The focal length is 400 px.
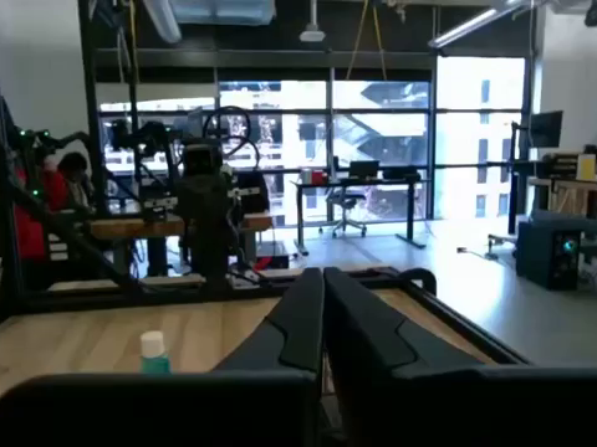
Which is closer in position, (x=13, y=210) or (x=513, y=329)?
(x=13, y=210)

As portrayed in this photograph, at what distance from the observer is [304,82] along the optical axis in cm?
467.4

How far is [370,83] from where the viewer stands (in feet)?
15.635

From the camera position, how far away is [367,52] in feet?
15.342

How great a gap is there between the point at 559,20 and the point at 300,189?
361.9 centimetres

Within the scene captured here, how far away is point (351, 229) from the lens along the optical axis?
5167 mm

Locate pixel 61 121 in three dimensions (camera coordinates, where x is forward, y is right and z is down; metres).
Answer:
(3.357, -2.013, -0.872)

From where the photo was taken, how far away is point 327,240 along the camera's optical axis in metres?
4.613

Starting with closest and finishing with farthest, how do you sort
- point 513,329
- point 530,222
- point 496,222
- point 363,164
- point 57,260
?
point 57,260 < point 513,329 < point 530,222 < point 363,164 < point 496,222

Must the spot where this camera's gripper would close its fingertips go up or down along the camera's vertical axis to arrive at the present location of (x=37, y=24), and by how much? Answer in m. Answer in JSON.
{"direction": "up", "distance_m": 1.675}

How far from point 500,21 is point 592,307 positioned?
12.203 feet

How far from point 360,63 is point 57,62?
10.173 feet

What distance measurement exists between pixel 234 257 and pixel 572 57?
18.148 feet

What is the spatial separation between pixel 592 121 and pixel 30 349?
5.867 m

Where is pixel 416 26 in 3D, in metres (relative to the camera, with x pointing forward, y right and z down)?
(4.703, 1.374, -2.307)

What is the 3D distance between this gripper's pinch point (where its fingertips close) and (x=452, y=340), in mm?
542

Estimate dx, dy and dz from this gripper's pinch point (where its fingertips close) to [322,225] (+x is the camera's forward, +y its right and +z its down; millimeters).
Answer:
(4636, 273, 2)

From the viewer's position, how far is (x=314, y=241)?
15.103 feet

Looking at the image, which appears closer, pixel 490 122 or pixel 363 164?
pixel 363 164

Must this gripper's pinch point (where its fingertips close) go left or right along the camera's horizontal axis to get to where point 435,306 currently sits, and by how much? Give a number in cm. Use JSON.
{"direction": "right", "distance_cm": 22.4}

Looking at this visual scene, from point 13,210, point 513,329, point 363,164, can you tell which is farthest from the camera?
point 363,164

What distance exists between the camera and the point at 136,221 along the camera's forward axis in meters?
1.708

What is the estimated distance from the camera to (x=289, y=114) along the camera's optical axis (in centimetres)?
468.7

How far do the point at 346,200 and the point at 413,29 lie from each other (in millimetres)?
2158

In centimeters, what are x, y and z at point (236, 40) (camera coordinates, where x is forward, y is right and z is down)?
(441.1, -68.0, -202.6)

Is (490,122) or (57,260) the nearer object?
(57,260)

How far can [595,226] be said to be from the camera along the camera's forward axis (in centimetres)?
297.5
